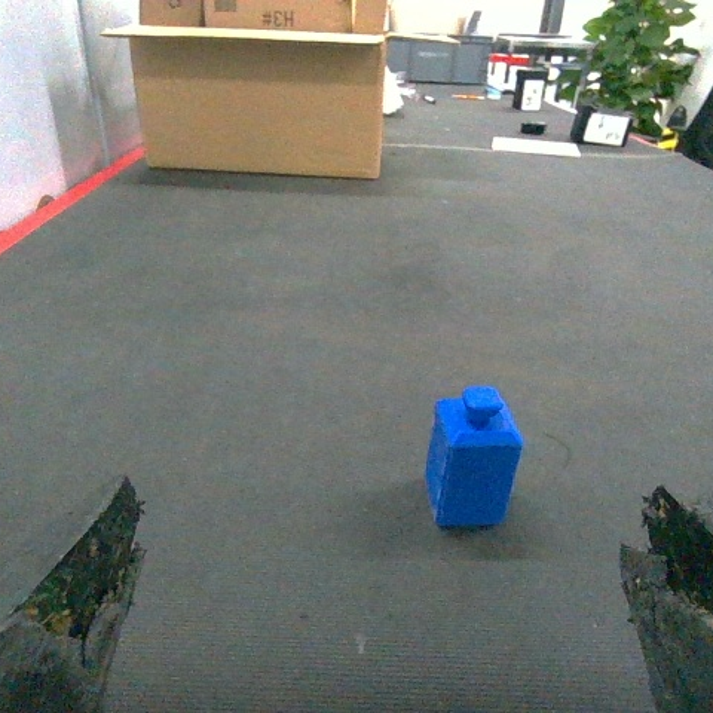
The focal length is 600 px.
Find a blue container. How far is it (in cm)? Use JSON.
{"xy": [476, 444], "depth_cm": 35.6}
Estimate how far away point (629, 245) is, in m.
0.90
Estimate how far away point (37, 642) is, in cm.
7.1
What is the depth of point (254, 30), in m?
1.02
